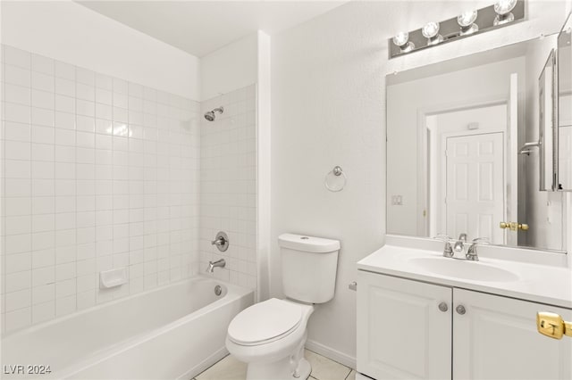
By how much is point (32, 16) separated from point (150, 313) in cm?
211

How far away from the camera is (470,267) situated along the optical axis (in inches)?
51.6

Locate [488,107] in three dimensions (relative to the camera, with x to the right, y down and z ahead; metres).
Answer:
(1.01, -0.41, 1.37)

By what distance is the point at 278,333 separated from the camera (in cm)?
143

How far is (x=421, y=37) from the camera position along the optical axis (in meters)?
1.54

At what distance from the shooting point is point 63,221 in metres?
1.76

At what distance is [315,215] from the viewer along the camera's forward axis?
197 centimetres

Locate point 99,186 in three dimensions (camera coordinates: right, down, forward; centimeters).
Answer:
(-131, -2, 192)

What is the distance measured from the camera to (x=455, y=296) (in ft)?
3.47

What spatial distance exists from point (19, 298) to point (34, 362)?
0.37 m

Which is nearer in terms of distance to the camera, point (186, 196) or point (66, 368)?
point (66, 368)

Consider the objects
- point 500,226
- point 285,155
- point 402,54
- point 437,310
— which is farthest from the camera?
point 285,155

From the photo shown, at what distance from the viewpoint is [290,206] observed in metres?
2.10

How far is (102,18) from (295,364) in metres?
2.67

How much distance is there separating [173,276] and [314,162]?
1.55 m

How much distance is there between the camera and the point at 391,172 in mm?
1651

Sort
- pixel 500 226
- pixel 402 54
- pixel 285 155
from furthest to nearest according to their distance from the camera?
pixel 285 155, pixel 402 54, pixel 500 226

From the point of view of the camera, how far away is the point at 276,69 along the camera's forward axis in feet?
7.18

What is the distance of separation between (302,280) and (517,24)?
1.78 metres

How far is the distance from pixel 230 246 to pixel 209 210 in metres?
0.40

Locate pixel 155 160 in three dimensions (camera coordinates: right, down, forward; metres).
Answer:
(-1.07, -0.25, 2.24)

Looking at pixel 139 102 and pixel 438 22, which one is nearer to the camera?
pixel 438 22
